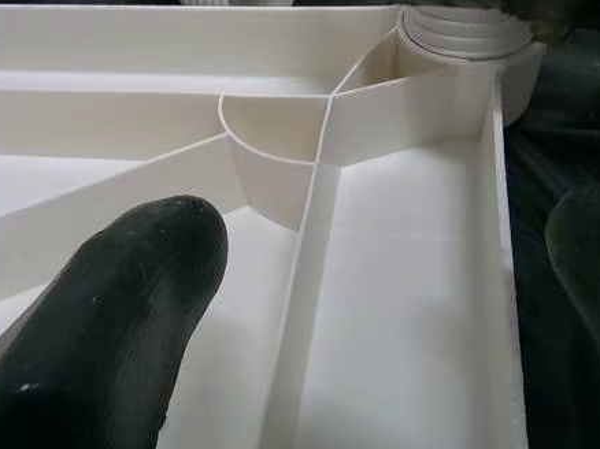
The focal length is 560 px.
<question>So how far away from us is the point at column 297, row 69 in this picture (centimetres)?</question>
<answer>19.2 cm.</answer>
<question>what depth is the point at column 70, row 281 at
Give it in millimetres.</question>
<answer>68 mm.</answer>
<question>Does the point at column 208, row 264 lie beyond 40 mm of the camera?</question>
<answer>Yes.</answer>
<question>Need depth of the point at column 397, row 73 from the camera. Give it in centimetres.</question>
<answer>18.0 cm.</answer>
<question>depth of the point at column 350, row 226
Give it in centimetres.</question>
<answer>16.3 cm.</answer>
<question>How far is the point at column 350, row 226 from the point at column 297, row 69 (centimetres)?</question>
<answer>6.4 cm.</answer>
